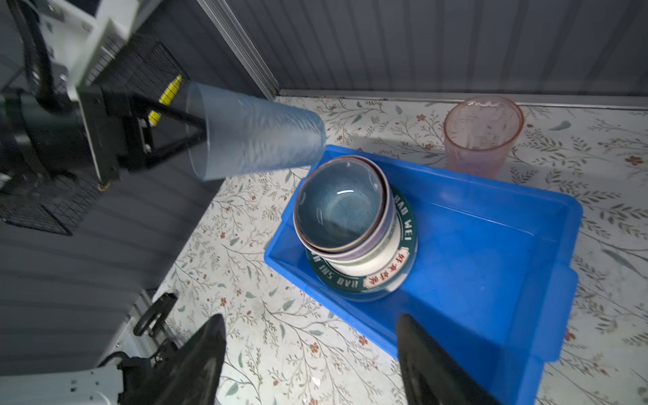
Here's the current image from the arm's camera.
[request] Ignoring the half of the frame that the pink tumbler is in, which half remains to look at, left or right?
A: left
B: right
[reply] A: left
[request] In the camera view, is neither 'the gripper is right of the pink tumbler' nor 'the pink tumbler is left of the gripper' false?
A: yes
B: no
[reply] B: no
